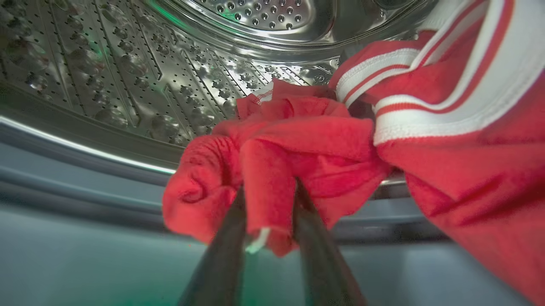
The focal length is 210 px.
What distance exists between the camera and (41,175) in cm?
10.2

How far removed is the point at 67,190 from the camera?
0.347ft

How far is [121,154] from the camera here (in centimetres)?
12.8

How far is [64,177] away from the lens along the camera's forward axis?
108 mm

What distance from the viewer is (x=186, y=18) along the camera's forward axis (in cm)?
31.4

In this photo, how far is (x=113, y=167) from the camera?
12.3 centimetres

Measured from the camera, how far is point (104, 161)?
0.12 m

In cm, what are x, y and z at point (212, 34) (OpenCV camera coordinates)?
(-9.7, -21.2, 33.1)

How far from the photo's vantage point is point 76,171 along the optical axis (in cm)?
11.3

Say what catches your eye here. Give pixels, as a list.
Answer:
- red clothes [307, 140]
